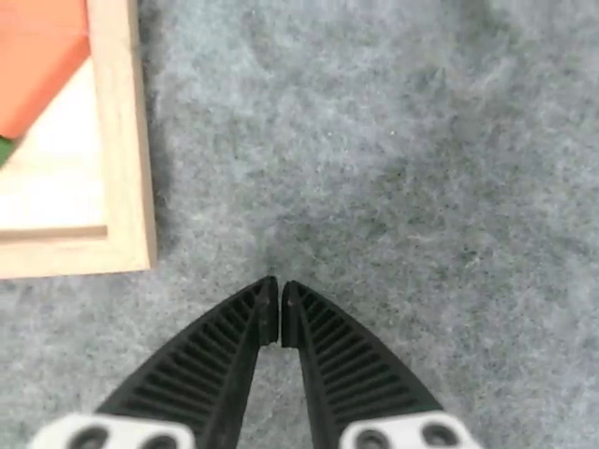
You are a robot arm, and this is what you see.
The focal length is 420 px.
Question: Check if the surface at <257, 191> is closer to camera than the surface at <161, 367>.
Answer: no

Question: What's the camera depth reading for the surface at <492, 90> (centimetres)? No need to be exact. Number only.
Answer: 12

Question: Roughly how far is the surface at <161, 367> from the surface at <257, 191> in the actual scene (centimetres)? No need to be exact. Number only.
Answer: 6

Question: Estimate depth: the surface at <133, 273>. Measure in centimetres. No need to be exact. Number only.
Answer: 12

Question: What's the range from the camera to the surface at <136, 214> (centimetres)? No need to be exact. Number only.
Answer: 12

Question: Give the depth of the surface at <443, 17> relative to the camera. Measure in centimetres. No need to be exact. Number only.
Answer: 12

